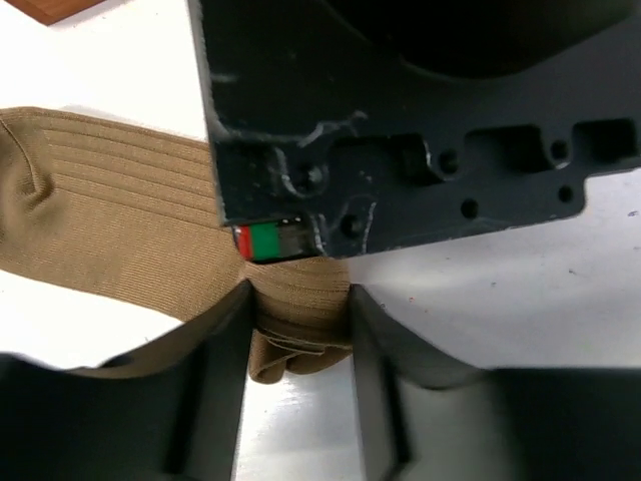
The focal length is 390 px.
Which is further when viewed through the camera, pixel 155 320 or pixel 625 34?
pixel 155 320

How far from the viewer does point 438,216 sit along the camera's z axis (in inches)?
2.40

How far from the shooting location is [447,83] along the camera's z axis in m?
0.054

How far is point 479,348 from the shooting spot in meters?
0.158

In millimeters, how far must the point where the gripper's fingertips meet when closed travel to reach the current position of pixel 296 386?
49

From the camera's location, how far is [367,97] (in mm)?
51

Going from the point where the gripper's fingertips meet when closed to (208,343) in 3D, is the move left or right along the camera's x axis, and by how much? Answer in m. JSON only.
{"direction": "left", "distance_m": 0.018}

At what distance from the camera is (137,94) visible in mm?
182

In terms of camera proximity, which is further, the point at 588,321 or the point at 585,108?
the point at 588,321

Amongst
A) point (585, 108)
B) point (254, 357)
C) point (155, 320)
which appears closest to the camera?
point (585, 108)

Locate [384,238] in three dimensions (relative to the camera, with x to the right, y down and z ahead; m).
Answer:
(0.010, -0.001, 0.059)

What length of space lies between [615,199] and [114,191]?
0.213m

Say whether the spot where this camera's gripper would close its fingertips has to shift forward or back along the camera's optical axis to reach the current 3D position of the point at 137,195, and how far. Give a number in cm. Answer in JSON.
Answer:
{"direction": "forward", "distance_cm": 3.2}

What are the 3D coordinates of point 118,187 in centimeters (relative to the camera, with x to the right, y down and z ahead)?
(-9.3, -2.6, 18.2)

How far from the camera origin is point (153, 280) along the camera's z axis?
179mm

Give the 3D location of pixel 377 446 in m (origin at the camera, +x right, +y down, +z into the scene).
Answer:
(0.011, 0.038, 0.073)

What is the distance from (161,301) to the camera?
0.179m

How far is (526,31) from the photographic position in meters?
0.045

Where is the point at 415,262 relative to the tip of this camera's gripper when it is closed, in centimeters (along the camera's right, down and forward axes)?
(4.6, -1.0, 1.3)

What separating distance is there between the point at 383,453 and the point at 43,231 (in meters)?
0.182

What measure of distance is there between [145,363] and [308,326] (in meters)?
0.072

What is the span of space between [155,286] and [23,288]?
7.1 centimetres

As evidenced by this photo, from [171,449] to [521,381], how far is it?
0.193 feet

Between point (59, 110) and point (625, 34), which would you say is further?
point (59, 110)

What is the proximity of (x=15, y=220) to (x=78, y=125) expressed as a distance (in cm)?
5.2

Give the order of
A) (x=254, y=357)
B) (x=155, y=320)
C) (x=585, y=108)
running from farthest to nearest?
(x=155, y=320)
(x=254, y=357)
(x=585, y=108)

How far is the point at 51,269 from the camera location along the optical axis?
178 millimetres
